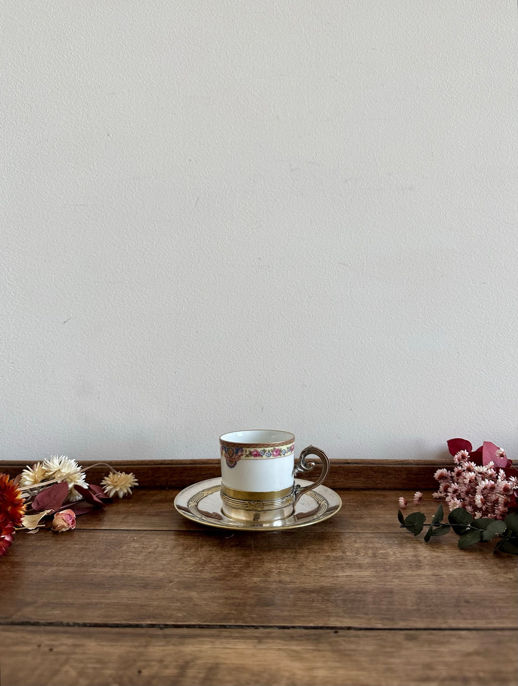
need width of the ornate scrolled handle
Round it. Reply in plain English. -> Roughly 2 cm.
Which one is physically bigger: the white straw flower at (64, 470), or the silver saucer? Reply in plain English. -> The silver saucer is larger.
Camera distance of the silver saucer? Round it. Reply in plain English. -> Roughly 45 cm.
